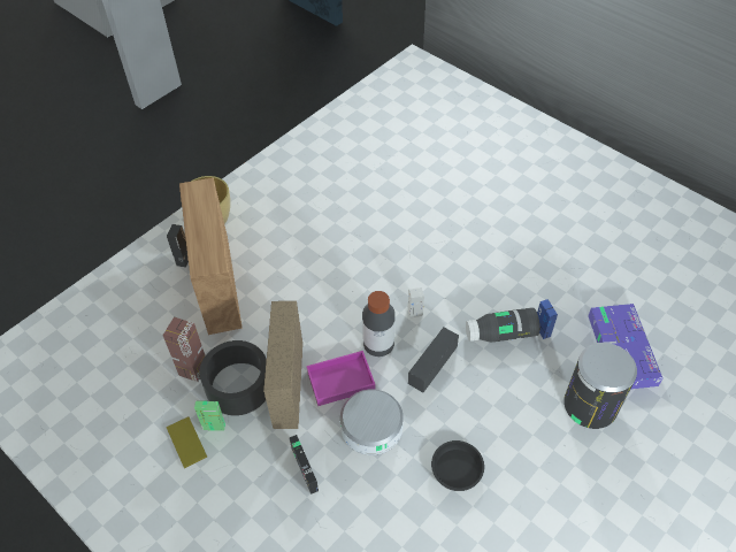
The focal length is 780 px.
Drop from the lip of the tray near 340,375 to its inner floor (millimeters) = 13
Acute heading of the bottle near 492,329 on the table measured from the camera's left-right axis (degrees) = 9
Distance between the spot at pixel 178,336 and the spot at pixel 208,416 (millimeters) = 114
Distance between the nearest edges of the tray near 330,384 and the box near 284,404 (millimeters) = 8
